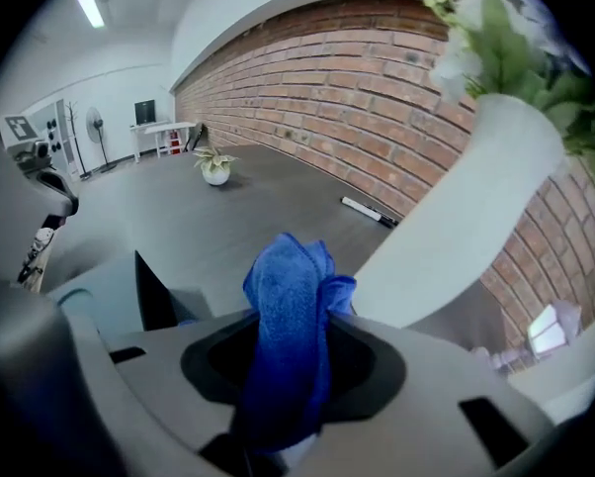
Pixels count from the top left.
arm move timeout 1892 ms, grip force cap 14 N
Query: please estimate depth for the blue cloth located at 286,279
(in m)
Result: 0.093 metres
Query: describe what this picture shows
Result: A gripper holds a bunched-up piece of fabric over a dark tabletop, with a white vase of flowers, a small potted plant and a marker nearby, and a room with a standing fan behind.
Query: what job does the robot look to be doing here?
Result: Handling a cloth at a table
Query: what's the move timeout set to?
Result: The move timeout is 1892 ms.
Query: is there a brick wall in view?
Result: Yes, a brick wall runs along the right side.
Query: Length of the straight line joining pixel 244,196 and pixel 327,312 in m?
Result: 0.288 metres
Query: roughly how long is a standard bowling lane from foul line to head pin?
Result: About 18 m (60 ft)
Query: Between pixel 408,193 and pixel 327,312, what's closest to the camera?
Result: pixel 327,312
